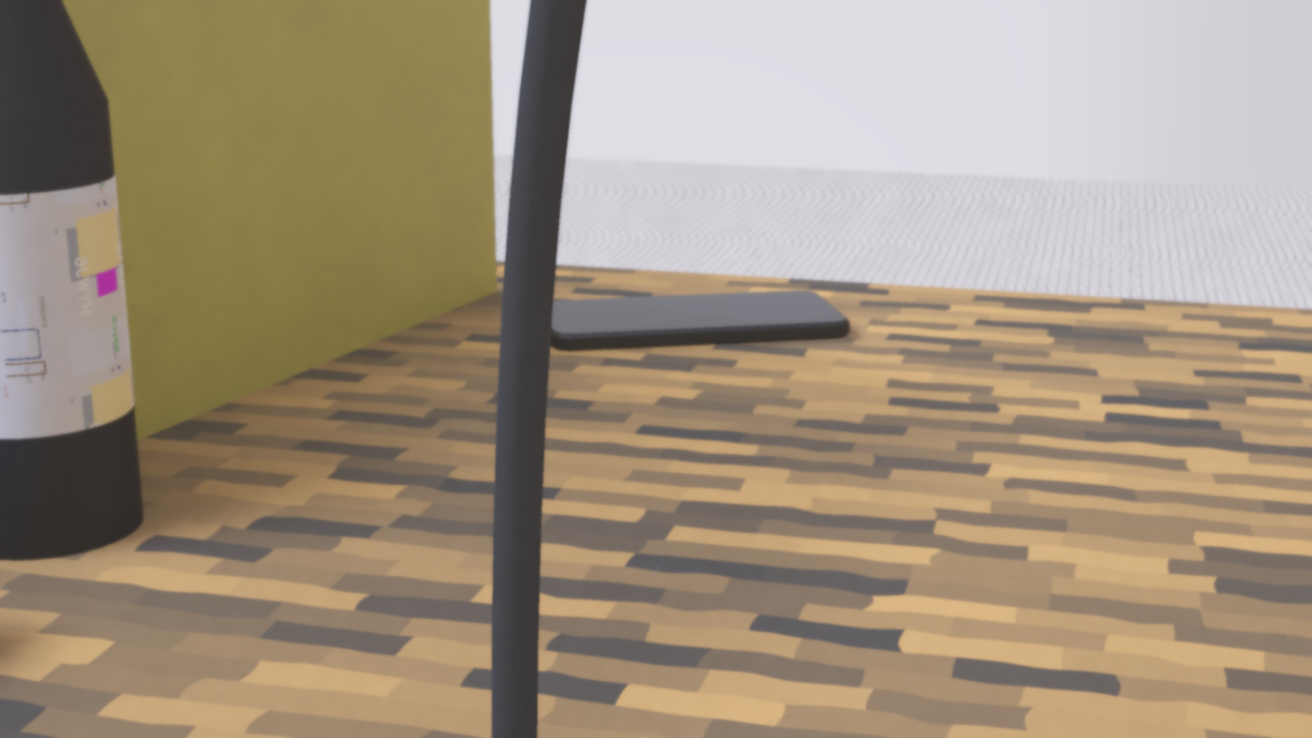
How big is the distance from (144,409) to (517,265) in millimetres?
417

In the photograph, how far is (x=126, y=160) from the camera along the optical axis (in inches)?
24.72

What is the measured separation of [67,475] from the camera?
1.751 feet

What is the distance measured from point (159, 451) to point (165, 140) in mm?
117

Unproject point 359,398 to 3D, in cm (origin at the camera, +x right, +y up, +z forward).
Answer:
(-12.1, -1.2, 70.4)

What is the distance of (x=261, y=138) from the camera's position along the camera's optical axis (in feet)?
2.290

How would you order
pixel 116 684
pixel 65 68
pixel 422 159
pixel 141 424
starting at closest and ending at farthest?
pixel 116 684, pixel 65 68, pixel 141 424, pixel 422 159

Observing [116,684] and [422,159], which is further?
[422,159]

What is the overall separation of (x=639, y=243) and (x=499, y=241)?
0.340 metres

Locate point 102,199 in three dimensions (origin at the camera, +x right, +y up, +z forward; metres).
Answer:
(-0.170, 0.052, 0.528)

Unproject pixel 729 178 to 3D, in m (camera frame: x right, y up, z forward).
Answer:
(0.215, 0.558, 5.038)

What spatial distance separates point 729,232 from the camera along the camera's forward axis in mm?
4263

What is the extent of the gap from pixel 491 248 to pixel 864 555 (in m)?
0.387

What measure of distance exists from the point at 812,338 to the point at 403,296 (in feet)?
0.632

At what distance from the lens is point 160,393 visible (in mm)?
660

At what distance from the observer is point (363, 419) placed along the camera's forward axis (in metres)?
0.678

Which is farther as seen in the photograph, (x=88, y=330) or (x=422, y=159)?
(x=422, y=159)

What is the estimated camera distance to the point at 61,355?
0.524 meters

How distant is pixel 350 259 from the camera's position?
76.5cm

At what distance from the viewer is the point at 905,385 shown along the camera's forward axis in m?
0.724

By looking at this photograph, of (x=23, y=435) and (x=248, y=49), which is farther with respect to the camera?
(x=248, y=49)

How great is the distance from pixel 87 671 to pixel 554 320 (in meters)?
0.365

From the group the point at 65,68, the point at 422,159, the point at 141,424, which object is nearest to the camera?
the point at 65,68
